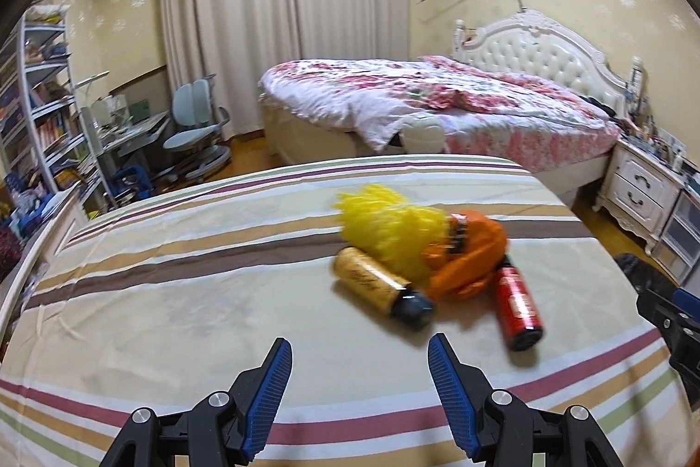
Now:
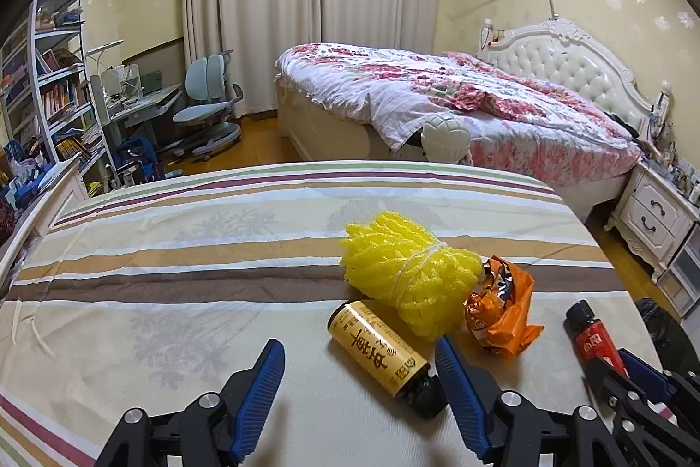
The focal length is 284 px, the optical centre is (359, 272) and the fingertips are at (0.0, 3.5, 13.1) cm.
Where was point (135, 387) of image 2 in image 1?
[169, 343]
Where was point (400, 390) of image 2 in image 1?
[389, 304]
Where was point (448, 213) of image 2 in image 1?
[423, 190]
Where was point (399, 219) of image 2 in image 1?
[381, 188]
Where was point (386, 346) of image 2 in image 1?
[376, 273]
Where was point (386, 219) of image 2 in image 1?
[367, 189]
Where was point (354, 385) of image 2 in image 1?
[356, 311]
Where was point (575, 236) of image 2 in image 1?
[540, 198]
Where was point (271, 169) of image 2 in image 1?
[270, 172]
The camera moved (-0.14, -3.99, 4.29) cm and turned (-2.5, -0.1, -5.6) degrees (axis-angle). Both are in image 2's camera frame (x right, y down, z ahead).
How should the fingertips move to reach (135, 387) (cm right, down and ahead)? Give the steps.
Same point in image 1: (169, 343)
Lens distortion: too large to triangulate
Depth by eye ≈ 12.0 cm
Right of the camera ≈ -13.4 cm
Down from the camera ≈ 6.9 cm
From the fingertips = (right, down, depth) − fingertips = (-13.4, 6.9, 12.0) − (0.0, 3.5, 13.1) = (-13.4, 3.4, -1.1) cm
Would closing now pinch that exact spot? no
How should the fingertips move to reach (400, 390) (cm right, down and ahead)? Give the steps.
Same point in image 1: (389, 304)
Lens distortion: too large to triangulate
Depth by eye ≈ 11.8 cm
Right of the camera ≈ 1.8 cm
Down from the camera ≈ 5.2 cm
From the fingertips = (right, down, depth) − fingertips = (1.8, 5.2, 11.8) − (0.0, 3.5, 13.1) = (1.8, 1.7, -1.3) cm
Would closing now pinch that exact spot? maybe
